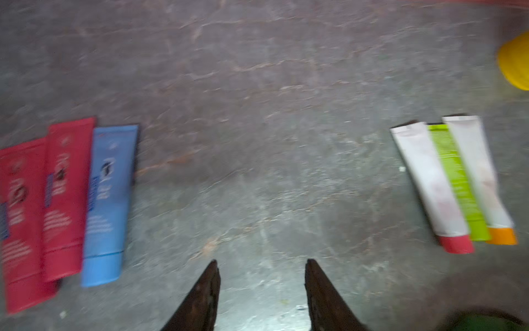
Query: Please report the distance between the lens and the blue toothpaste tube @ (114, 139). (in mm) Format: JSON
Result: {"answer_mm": 206}
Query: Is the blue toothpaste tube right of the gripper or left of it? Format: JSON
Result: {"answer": "left"}
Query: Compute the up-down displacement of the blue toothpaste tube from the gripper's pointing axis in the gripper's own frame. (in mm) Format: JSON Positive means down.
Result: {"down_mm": -18}
